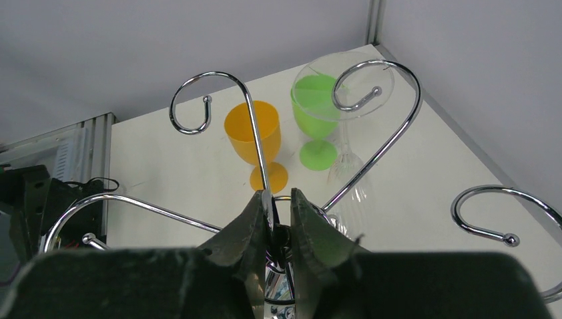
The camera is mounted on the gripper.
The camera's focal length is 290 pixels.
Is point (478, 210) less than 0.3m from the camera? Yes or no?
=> No.
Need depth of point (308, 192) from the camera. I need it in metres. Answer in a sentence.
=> The distance from the camera to point (308, 192) is 0.539m.
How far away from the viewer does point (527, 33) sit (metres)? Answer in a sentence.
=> From the lens, point (527, 33) is about 0.417m away.
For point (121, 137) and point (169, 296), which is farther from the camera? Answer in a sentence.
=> Between point (121, 137) and point (169, 296), the more distant from the lens is point (121, 137).
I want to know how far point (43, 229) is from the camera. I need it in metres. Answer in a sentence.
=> The photo places point (43, 229) at a depth of 0.394m.
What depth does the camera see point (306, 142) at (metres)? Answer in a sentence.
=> Point (306, 142) has a depth from the camera of 0.611m.
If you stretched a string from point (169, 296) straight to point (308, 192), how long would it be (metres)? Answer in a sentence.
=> As the crow flies, point (169, 296) to point (308, 192) is 0.515m.
